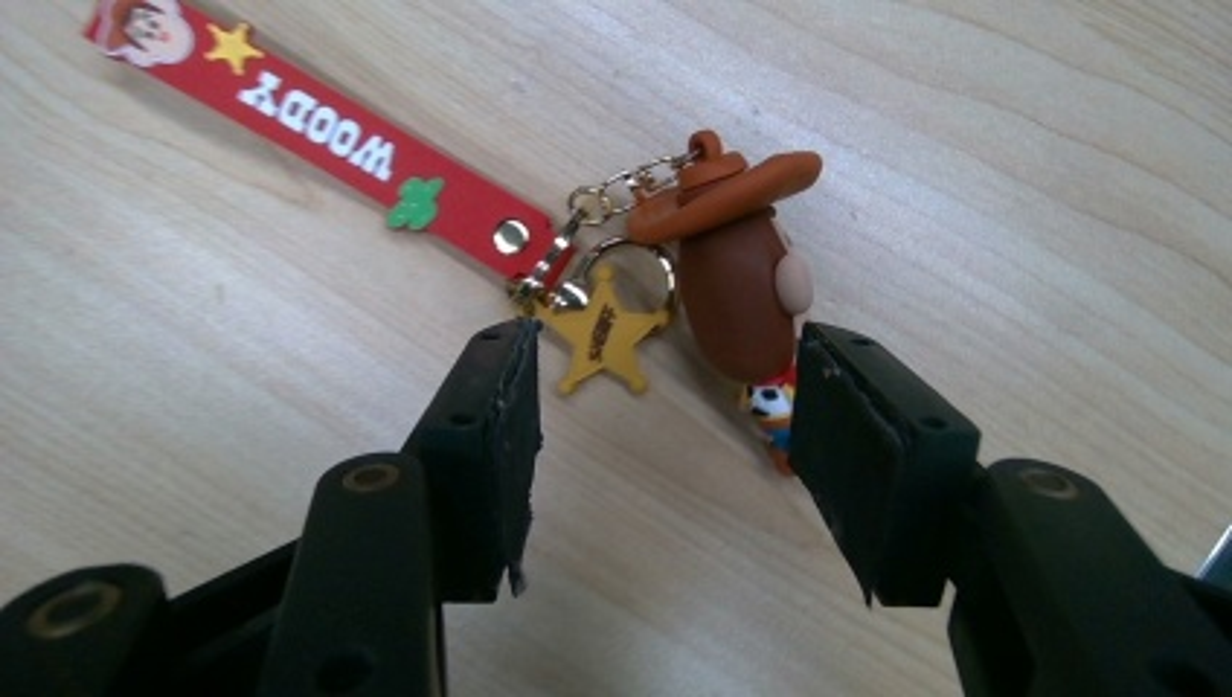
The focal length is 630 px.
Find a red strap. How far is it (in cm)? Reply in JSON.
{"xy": [201, 56], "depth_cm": 12.7}
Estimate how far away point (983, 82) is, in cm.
14.8
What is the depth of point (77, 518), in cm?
14.4
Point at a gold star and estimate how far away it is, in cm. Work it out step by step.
Location: (605, 329)
Edges: (554, 330), (664, 326)
Size in pixels = √((664 - 554)² + (330 - 326)²) = 110 px
True size ≈ 2.5 cm
Depth = focal length · true size / size in pixels = 630 · 2.5 / 110 = 14.3 cm
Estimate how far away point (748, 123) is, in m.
0.146
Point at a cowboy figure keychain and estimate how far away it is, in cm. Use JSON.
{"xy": [695, 207], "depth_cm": 12.0}
